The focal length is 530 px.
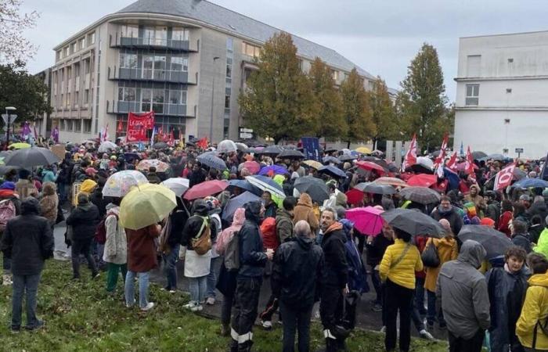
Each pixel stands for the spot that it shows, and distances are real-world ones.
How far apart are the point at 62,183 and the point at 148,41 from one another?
135 ft

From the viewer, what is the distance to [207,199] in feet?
31.2

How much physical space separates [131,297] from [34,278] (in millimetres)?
1744

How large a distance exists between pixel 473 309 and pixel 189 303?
15.7ft

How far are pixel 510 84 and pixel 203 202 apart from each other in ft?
137

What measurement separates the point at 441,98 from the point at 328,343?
45.6 meters

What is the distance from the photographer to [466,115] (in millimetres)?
46156

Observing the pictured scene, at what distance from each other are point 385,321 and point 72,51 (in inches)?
2841

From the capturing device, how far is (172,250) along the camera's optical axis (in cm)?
934

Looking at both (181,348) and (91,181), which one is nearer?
(181,348)

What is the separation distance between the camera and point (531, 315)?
5.78 meters

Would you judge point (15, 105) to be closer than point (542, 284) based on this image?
No

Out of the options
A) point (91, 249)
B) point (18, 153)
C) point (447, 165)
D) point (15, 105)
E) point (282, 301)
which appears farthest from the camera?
point (15, 105)

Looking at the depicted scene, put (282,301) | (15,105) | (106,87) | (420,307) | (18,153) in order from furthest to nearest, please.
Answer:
(106,87) > (15,105) > (18,153) > (420,307) > (282,301)

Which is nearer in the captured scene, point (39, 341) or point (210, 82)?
point (39, 341)

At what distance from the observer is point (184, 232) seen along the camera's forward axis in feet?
27.0

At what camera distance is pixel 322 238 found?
23.6ft

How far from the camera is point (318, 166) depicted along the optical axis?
56.3 ft

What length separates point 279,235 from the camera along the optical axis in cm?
800

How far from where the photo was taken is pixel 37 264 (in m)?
7.43

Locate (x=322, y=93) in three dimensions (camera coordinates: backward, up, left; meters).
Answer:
(-56.00, 8.70, -5.07)

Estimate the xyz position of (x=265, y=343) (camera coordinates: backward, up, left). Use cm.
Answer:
(-751, -237, 12)

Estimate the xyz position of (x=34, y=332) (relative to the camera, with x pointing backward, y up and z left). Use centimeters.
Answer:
(-757, -224, 342)
